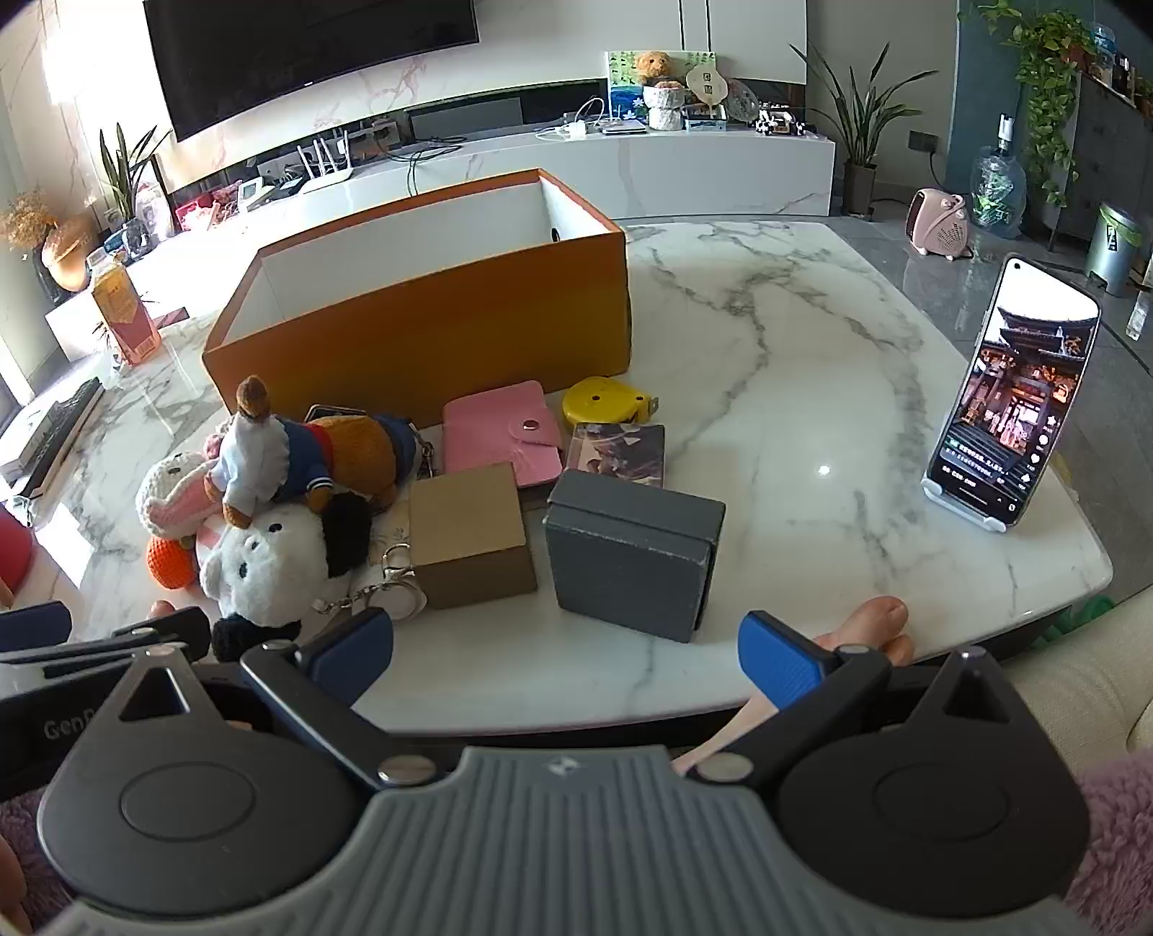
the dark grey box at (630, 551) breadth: 0.070 metres
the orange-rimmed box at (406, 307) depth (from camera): 0.316 metres
